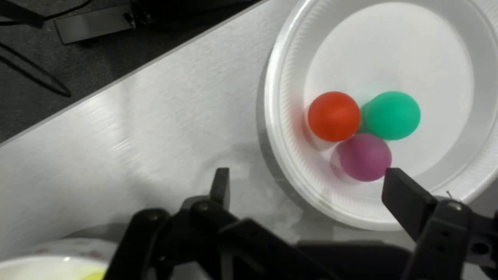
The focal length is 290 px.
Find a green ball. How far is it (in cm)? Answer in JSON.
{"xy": [393, 116], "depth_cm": 21.2}
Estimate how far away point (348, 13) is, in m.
0.225
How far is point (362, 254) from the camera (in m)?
0.091
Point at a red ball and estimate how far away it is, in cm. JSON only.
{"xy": [334, 117], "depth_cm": 20.3}
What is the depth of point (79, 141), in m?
0.224
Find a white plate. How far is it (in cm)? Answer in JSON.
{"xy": [412, 43], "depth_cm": 24.0}
